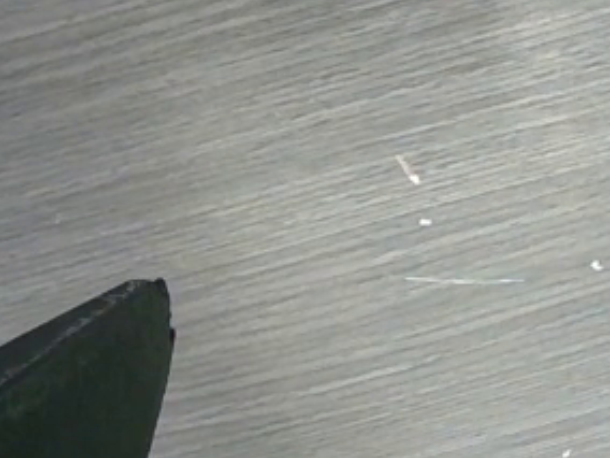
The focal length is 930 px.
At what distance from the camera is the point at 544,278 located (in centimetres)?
28.4

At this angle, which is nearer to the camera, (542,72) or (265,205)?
(542,72)

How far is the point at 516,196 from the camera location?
0.272 metres

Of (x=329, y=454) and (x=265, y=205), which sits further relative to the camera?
(x=329, y=454)

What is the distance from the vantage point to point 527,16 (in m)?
0.248

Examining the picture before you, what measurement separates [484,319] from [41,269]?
134 millimetres

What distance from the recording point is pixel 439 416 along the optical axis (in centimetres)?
30.9

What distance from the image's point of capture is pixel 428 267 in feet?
0.931

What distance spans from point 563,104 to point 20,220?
0.160 m

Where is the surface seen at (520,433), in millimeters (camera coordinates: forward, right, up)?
(310, 74, -69)

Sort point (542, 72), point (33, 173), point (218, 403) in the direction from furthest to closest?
point (218, 403), point (33, 173), point (542, 72)

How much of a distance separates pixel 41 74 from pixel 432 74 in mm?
106

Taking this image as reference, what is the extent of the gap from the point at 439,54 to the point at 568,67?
37 millimetres

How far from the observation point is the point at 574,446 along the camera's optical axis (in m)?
0.312

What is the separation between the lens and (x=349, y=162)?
270mm

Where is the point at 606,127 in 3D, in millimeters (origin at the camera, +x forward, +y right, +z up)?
(261, 88, 29)

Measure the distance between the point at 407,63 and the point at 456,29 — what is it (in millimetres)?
17

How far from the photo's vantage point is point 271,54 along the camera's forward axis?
0.257m

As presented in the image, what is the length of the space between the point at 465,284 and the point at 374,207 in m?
0.039

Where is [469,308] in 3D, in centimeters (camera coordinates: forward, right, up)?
(29.0, 5.2, -2.5)

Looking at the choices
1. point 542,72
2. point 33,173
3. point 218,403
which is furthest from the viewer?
point 218,403

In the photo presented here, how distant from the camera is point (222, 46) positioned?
0.257 m
